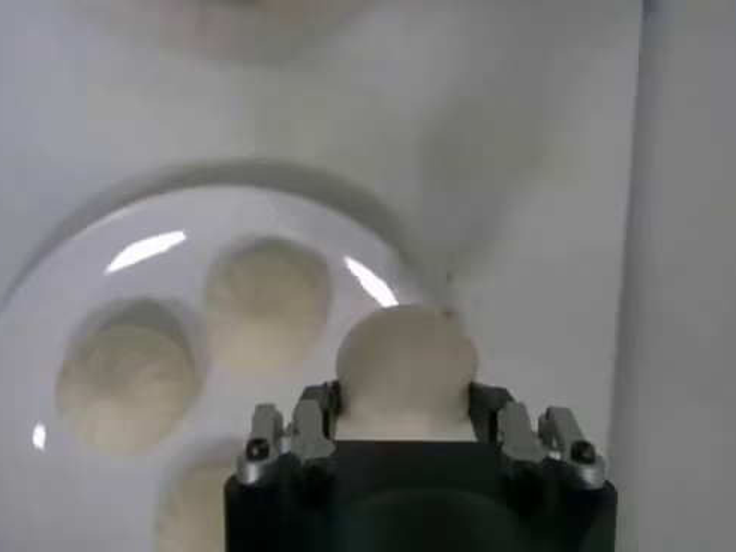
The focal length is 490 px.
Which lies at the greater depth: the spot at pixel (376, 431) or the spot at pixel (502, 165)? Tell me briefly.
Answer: The spot at pixel (502, 165), I'd say.
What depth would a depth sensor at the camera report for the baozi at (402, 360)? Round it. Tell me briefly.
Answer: Approximately 22 cm.
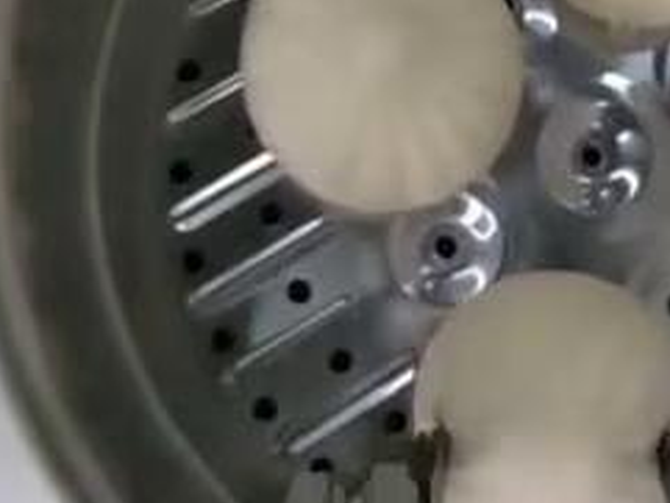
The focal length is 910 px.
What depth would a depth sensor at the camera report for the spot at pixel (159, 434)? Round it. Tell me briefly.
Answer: Approximately 24 cm.
